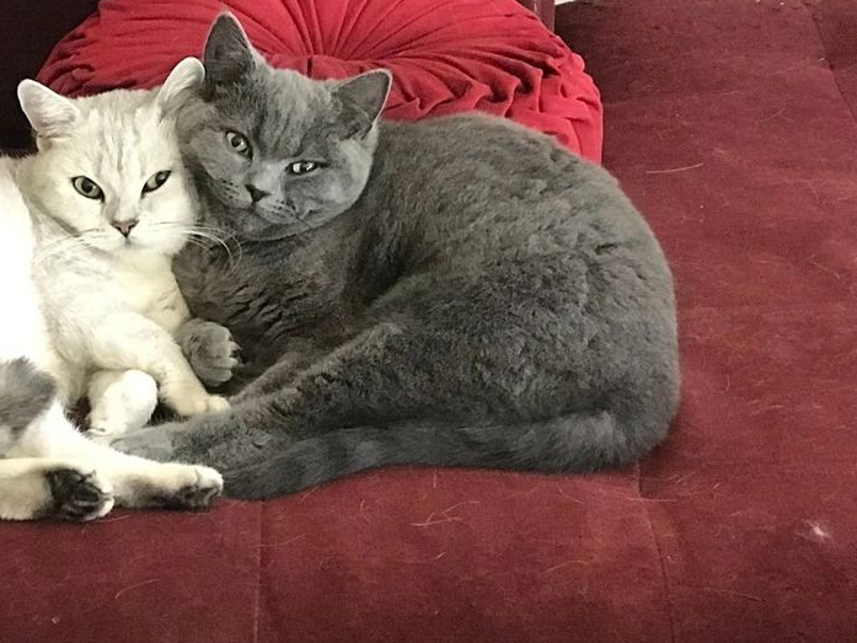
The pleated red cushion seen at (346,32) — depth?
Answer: 5.0 ft
